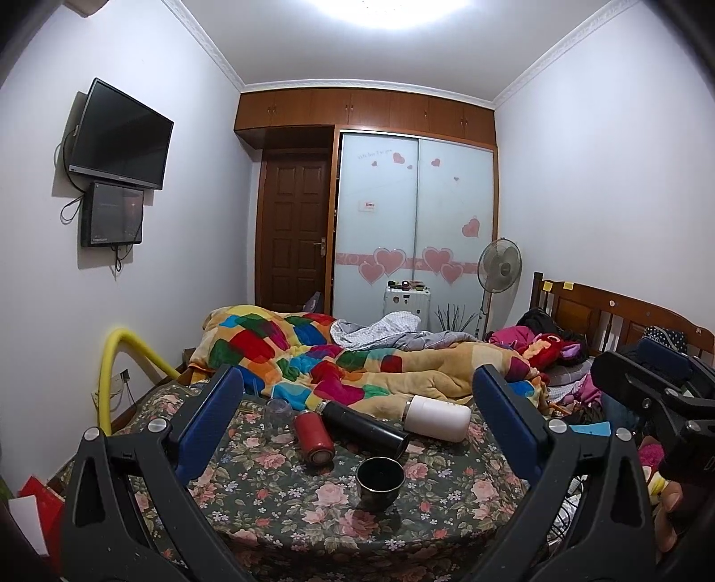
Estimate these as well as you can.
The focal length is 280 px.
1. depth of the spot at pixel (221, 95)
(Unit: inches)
It's about 68.6 inches away.
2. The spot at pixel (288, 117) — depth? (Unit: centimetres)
Estimated at 216.6 centimetres.
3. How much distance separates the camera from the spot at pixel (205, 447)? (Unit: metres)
That's 0.075 metres.
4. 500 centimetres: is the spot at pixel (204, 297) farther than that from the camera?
no
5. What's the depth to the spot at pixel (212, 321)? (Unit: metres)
Close to 1.146 metres.
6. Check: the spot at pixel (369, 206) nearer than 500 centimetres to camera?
yes
